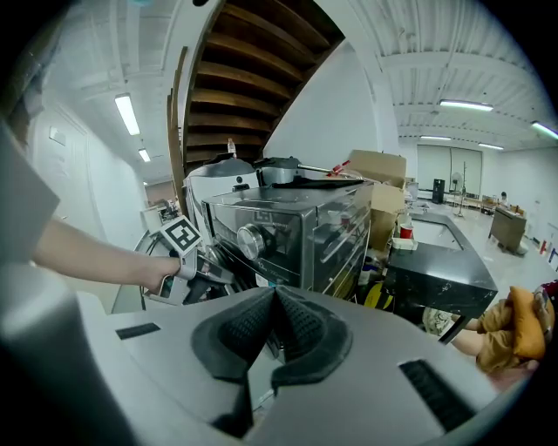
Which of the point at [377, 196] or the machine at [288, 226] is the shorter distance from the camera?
machine at [288, 226]
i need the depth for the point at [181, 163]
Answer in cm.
142.0
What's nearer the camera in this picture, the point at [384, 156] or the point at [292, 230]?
point at [292, 230]
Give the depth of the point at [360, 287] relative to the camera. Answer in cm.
85.7
